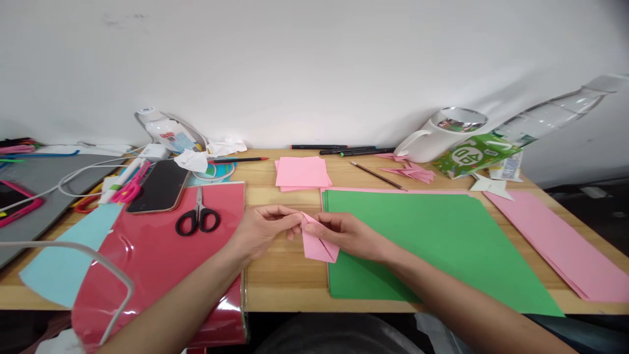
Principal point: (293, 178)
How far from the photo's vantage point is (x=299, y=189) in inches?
12.81

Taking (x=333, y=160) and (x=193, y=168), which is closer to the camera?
(x=193, y=168)

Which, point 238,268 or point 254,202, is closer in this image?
point 238,268

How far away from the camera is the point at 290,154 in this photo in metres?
0.398

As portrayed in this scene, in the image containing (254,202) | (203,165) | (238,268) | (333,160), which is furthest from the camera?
(333,160)

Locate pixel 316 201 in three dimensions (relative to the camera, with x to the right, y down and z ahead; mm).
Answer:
(46, 61, 313)

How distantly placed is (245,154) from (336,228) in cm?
30.8

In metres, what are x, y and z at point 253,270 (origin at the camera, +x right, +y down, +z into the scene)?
(-0.061, 0.186, 0.236)

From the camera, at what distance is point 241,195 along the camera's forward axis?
309 mm

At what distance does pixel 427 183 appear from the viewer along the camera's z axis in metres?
0.342

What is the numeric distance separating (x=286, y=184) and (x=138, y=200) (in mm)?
272

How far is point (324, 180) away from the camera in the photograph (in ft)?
1.072

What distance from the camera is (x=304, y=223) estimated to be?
0.218 meters

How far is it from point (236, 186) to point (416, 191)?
375 mm

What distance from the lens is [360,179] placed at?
13.62 inches

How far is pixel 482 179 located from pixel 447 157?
0.322 ft

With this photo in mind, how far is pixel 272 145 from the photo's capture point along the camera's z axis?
418 mm

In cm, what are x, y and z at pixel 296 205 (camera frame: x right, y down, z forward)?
(0.5, 7.2, 30.7)

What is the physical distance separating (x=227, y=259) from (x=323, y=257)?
12.1 centimetres

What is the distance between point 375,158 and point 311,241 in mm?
308

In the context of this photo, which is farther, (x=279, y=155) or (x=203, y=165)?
(x=279, y=155)

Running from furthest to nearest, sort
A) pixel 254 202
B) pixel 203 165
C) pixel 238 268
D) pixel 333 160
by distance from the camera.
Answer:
pixel 333 160 → pixel 203 165 → pixel 254 202 → pixel 238 268

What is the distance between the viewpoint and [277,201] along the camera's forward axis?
0.312 metres
